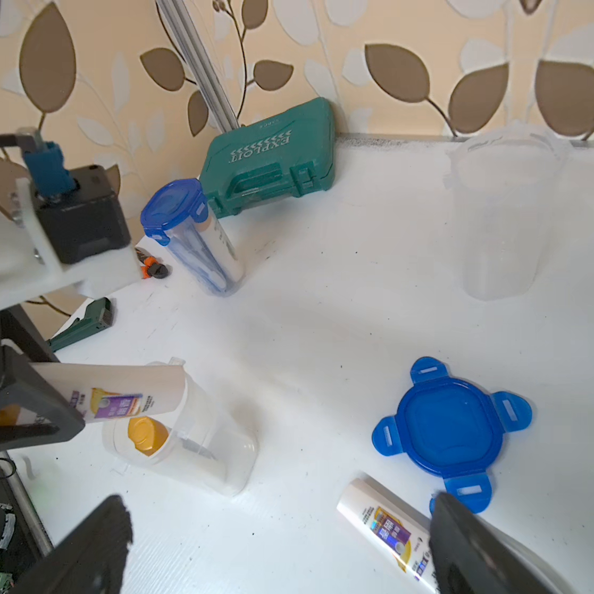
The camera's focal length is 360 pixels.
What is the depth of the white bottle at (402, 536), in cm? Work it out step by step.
Real size ≈ 4.0 cm
Opposite edges: (384, 555), (420, 520)
Size in pixels = sqrt((420 - 384)^2 + (555 - 520)^2) = 50 px
Distance = focal length * real size / size in pixels = 360 * 4.0 / 50 = 28.8 cm
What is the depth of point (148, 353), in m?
0.526
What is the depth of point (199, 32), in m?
0.685
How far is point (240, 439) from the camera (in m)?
0.361
